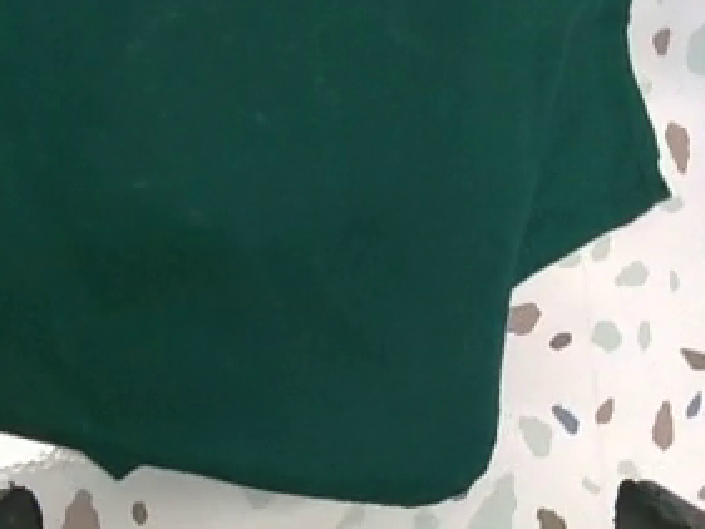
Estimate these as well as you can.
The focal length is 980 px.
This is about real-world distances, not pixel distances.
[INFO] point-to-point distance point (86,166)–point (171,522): 12.4 centimetres.
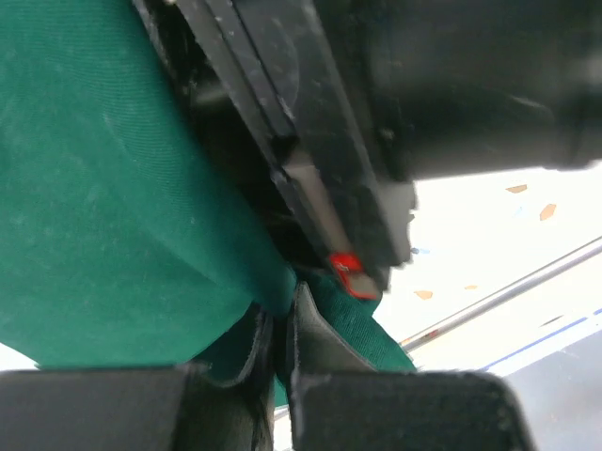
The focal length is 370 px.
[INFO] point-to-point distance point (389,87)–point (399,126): 0.8 centimetres.
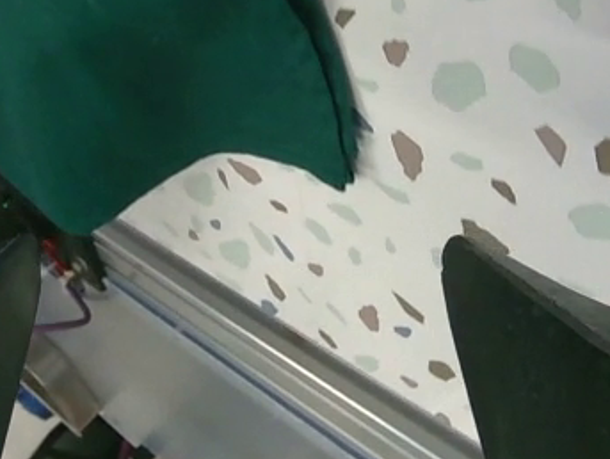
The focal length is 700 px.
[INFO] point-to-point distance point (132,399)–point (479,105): 68.9 centimetres.
